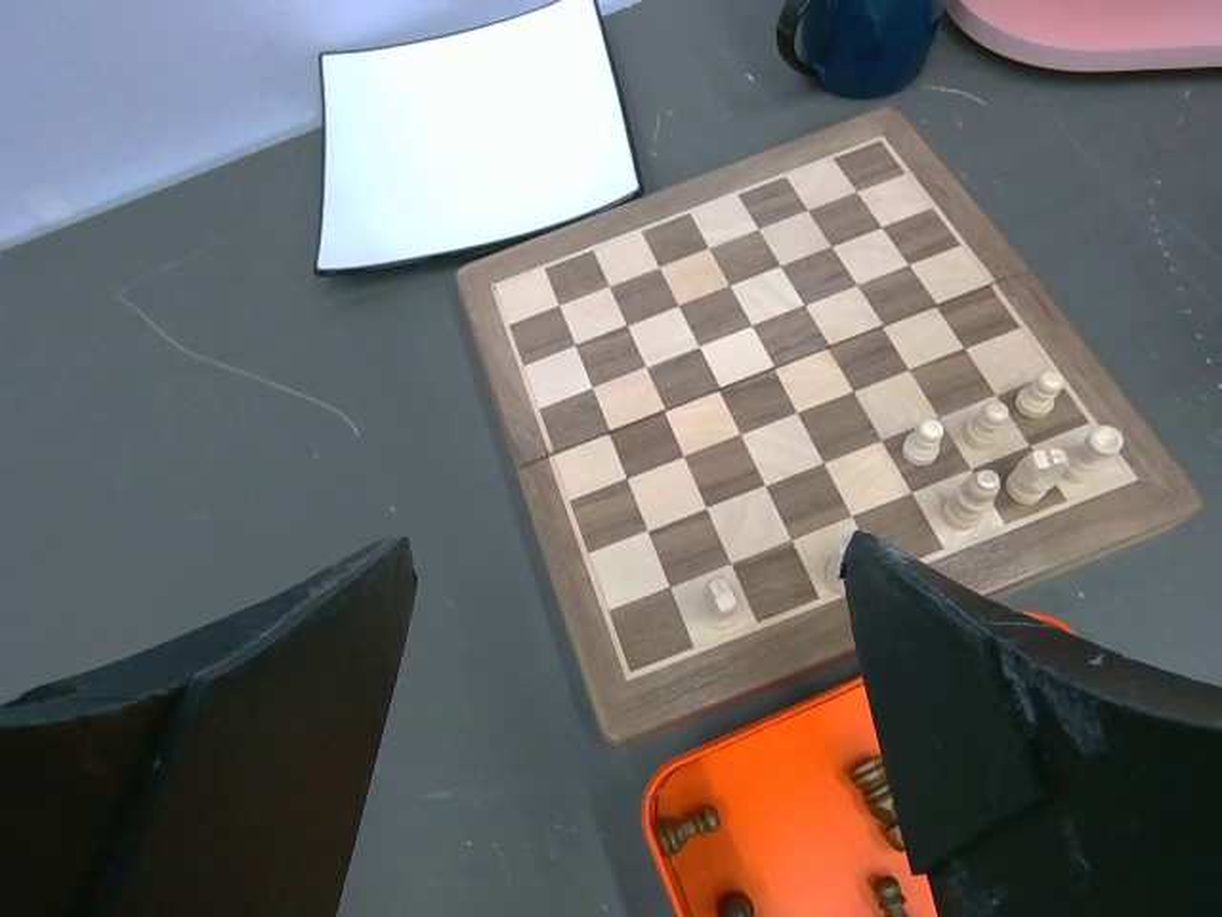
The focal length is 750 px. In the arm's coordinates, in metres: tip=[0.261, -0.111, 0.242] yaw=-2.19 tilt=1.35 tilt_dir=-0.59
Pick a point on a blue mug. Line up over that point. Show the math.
Blue mug: at (863, 46)
Spot straight below the gripper: (695, 714)
Error right in the image: about 0.123 m
Error up in the image: about 0.386 m
Image right, in the arm's axes = (cos(yaw), sin(yaw)) = (cos(-2.19), sin(-2.19)) = (-0.580, -0.814)
Image up, in the arm's axes = (-sin(yaw), cos(yaw)) = (0.814, -0.580)
Move = error right * image right + error up * image up = 0.123 * (-0.580, -0.814) + 0.386 * (0.814, -0.580) = (0.243, -0.324) m
Target = tip + move = (0.261, -0.111) + (0.243, -0.324) = (0.504, -0.435) m
Distance to move = sqrt(0.243^2 + (-0.324)^2) = 0.405 m
Already lined up (within 0.02 m)? 0.405 >= 0.02, so no
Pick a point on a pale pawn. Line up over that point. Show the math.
Pale pawn: at (1041, 467)
Spot straight below the gripper: (695, 714)
Error right in the image: about 0.152 m
Error up in the image: about 0.090 m
Image right, in the arm's axes = (cos(yaw), sin(yaw)) = (cos(-2.19), sin(-2.19)) = (-0.580, -0.814)
Image up, in the arm's axes = (-sin(yaw), cos(yaw)) = (0.814, -0.580)
Move = error right * image right + error up * image up = 0.152 * (-0.580, -0.814) + 0.090 * (0.814, -0.580) = (-0.015, -0.176) m
Target = tip + move = (0.261, -0.111) + (-0.015, -0.176) = (0.246, -0.287) m
Distance to move = sqrt((-0.015)^2 + (-0.176)^2) = 0.177 m
Already lined up (within 0.02 m)? 0.177 >= 0.02, so no
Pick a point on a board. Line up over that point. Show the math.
Board: at (715, 358)
Spot straight below the gripper: (695, 714)
Error right in the image: about 0.019 m
Error up in the image: about 0.179 m
Image right, in the arm's axes = (cos(yaw), sin(yaw)) = (cos(-2.19), sin(-2.19)) = (-0.580, -0.814)
Image up, in the arm's axes = (-sin(yaw), cos(yaw)) = (0.814, -0.580)
Move = error right * image right + error up * image up = 0.019 * (-0.580, -0.814) + 0.179 * (0.814, -0.580) = (0.135, -0.119) m
Target = tip + move = (0.261, -0.111) + (0.135, -0.119) = (0.396, -0.230) m
Distance to move = sqrt(0.135^2 + (-0.119)^2) = 0.180 m
Already lined up (within 0.02 m)? 0.180 >= 0.02, so no
